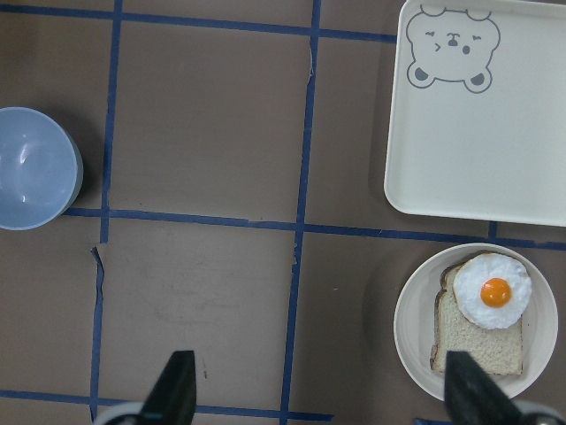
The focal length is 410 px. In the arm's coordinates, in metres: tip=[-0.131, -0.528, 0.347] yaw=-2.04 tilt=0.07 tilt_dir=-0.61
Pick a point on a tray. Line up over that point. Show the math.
Tray: at (476, 146)
Spot straight below the gripper: (293, 250)
Error right in the picture ≈ 0.227 m
Error up in the picture ≈ 0.125 m
Picture right, in the arm's axes = (cos(yaw), sin(yaw)) = (cos(-2.04), sin(-2.04)) = (-0.452, -0.892)
Picture up, in the arm's axes = (-sin(yaw), cos(yaw)) = (0.892, -0.452)
Move = error right * picture right + error up * picture up = 0.227 * (-0.452, -0.892) + 0.125 * (0.892, -0.452) = (0.009, -0.259) m
Target = tip + move = (-0.131, -0.528) + (0.009, -0.259) = (-0.122, -0.787) m
Length of the move = sqrt(0.009^2 + (-0.259)^2) = 0.259 m
Lined up before the move (within 0.02 m)? 0.259 >= 0.02, so no
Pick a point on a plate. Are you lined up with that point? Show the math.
Plate: at (413, 322)
Spot straight below the gripper: (293, 250)
Error right in the picture ≈ 0.147 m
Error up in the picture ≈ -0.090 m
Picture right, in the arm's axes = (cos(yaw), sin(yaw)) = (cos(-2.04), sin(-2.04)) = (-0.452, -0.892)
Picture up, in the arm's axes = (-sin(yaw), cos(yaw)) = (0.892, -0.452)
Move = error right * picture right + error up * picture up = 0.147 * (-0.452, -0.892) + (-0.090) * (0.892, -0.452) = (-0.147, -0.090) m
Target = tip + move = (-0.131, -0.528) + (-0.147, -0.090) = (-0.278, -0.618) m
Length of the move = sqrt((-0.147)^2 + (-0.090)^2) = 0.172 m
Lined up (within 0.02 m)? 0.172 >= 0.02, so no
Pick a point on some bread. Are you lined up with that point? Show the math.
Bread: at (496, 349)
Spot straight below the gripper: (293, 250)
Error right in the picture ≈ 0.243 m
Error up in the picture ≈ -0.120 m
Picture right, in the arm's axes = (cos(yaw), sin(yaw)) = (cos(-2.04), sin(-2.04)) = (-0.452, -0.892)
Picture up, in the arm's axes = (-sin(yaw), cos(yaw)) = (0.892, -0.452)
Move = error right * picture right + error up * picture up = 0.243 * (-0.452, -0.892) + (-0.120) * (0.892, -0.452) = (-0.217, -0.163) m
Target = tip + move = (-0.131, -0.528) + (-0.217, -0.163) = (-0.348, -0.691) m
Length of the move = sqrt((-0.217)^2 + (-0.163)^2) = 0.271 m
Lined up (within 0.02 m)? 0.271 >= 0.02, so no
